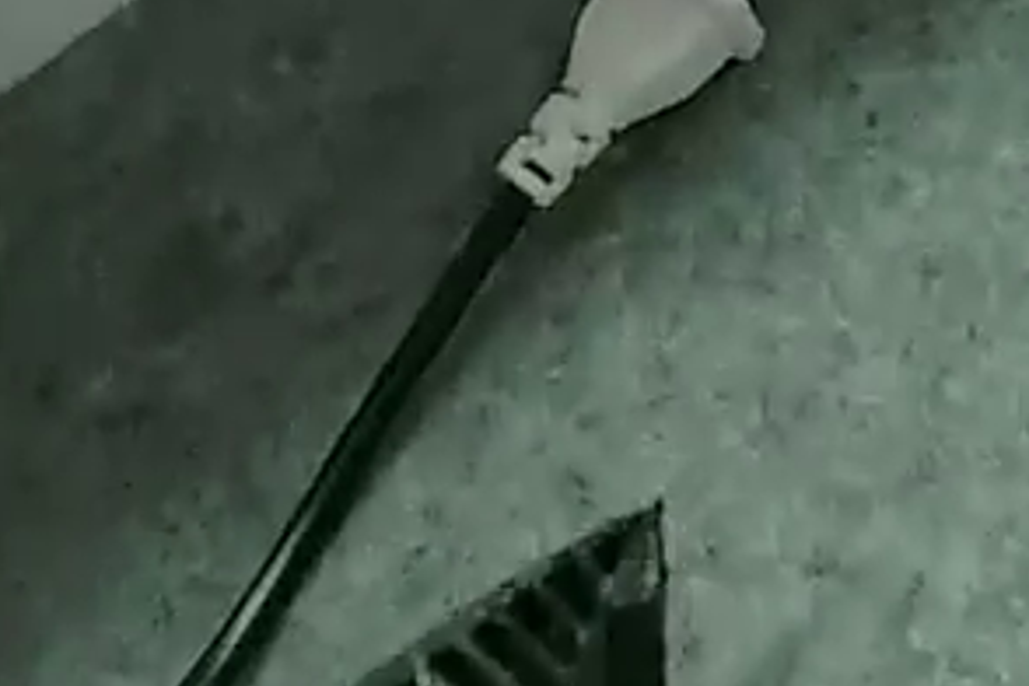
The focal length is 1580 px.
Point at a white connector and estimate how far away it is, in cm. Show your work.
Pixel: (663, 19)
Edges: (578, 18), (703, 82)
Size in pixels = sqrt((703 - 578)^2 + (82 - 18)^2) = 140 px
Physical size ≈ 1.8 cm
Distance = focal length * physical size / size in pixels = 1580 * 1.8 / 140 = 20.3 cm
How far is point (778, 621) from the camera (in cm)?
18.1
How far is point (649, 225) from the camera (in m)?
0.21
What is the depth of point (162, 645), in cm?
20.9
